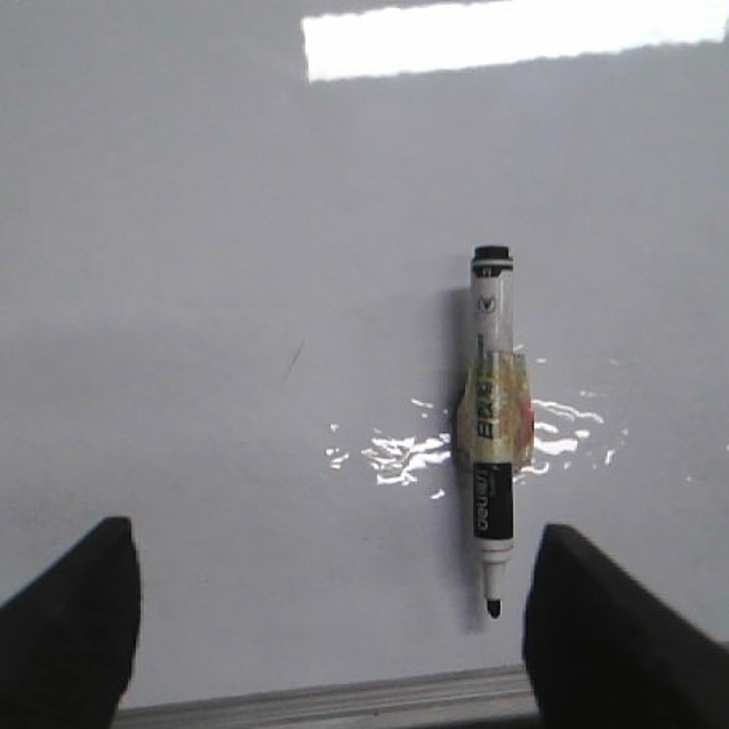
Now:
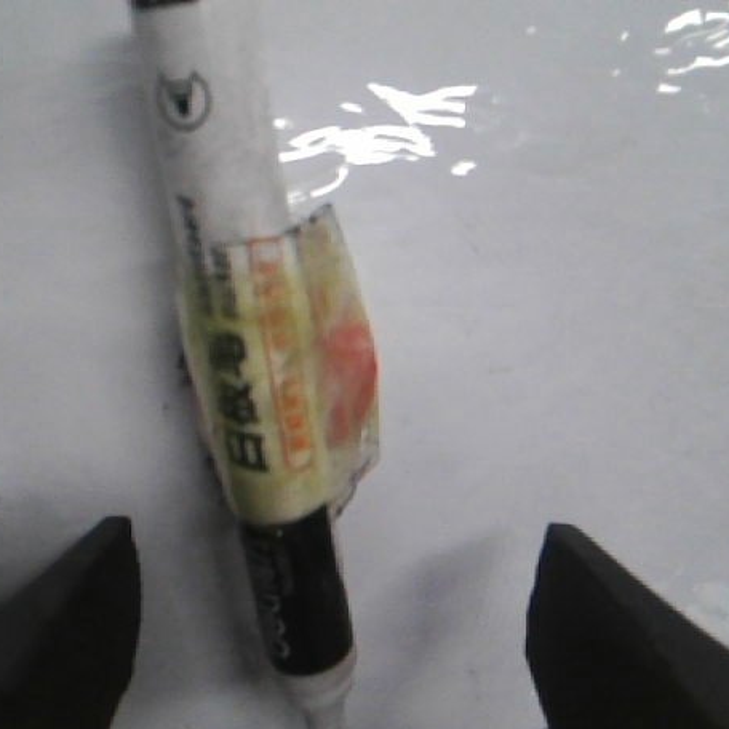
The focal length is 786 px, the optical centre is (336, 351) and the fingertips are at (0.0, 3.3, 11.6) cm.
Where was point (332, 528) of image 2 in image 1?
[512, 476]
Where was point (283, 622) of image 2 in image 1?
[487, 511]
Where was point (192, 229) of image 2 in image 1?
[480, 345]
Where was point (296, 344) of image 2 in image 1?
[510, 392]
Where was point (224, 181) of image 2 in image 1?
[495, 330]
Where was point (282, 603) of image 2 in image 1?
[488, 501]
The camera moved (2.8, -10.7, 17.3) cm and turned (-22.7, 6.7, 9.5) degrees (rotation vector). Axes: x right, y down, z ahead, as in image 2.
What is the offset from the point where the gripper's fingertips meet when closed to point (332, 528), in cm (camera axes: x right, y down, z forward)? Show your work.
Same point in image 1: (512, 476)
Lens distortion: small
With the camera's turn undone = (512, 476) rotated by (22.7, -6.7, -9.5) degrees = (412, 138)
Parallax in y = 138 − 528 = -390 px
Pixels from centre = 138 − 351 = -213 px
Depth = (focal length × move down − pixels from centre × move ahead) / parallax = (786 × (-10.7) − (-213) × 17.3) / (-390) = (-8410.2 − (-3684.9)) / (-390) = -4725.3 / (-390) = 12.1 cm
Right of the camera = (x − centre x) × depth / focal length = (332 − 336) × 12.1 / 786 = -0.1 cm
Down from the camera = (y − centre y) × depth / focal length = (528 − 351) × 12.1 / 786 = 2.7 cm
Offset = (right, down, depth) − fingertips = (-0.1, 2.7, 12.1) − (0.0, 3.3, 11.6) = (-0.1, -0.6, 0.5) cm
Between the fingers? maybe
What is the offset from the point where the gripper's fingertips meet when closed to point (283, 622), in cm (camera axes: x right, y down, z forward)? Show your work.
Same point in image 1: (487, 511)
Lens distortion: small
With the camera's turn undone = (487, 511) rotated by (22.7, -6.7, -9.5) degrees = (391, 177)
Parallax in y = 177 − 622 = -445 px
Pixels from centre = 177 − 351 = -174 px
Depth = (focal length × move down − pixels from centre × move ahead) / parallax = (786 × (-10.7) − (-174) × 17.3) / (-445) = (-8410.2 − (-3010.2)) / (-445) = -5400 / (-445) = 12.1 cm
Right of the camera = (x − centre x) × depth / focal length = (283 − 336) × 12.1 / 786 = -0.8 cm
Down from the camera = (y − centre y) × depth / focal length = (622 − 351) × 12.1 / 786 = 4.2 cm
Offset = (right, down, depth) − fingertips = (-0.8, 4.2, 12.1) − (0.0, 3.3, 11.6) = (-0.8, 0.9, 0.5) cm
Between the fingers? yes
